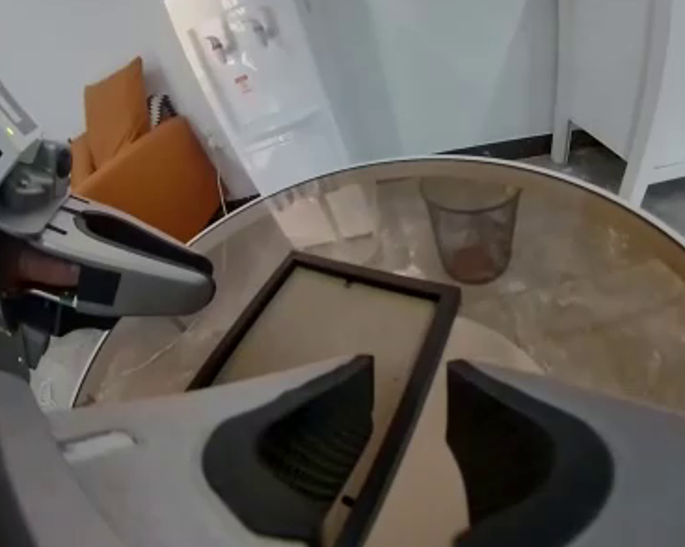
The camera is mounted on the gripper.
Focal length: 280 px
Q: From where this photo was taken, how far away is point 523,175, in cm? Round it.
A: Estimated at 25 cm.
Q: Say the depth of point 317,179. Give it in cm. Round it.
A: Somewhere near 38 cm.
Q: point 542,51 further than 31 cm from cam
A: Yes.
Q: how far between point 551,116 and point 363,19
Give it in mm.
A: Approximately 784 mm.
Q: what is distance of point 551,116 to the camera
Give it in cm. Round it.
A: The camera is 77 cm from point 551,116.
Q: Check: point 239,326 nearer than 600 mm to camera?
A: Yes.
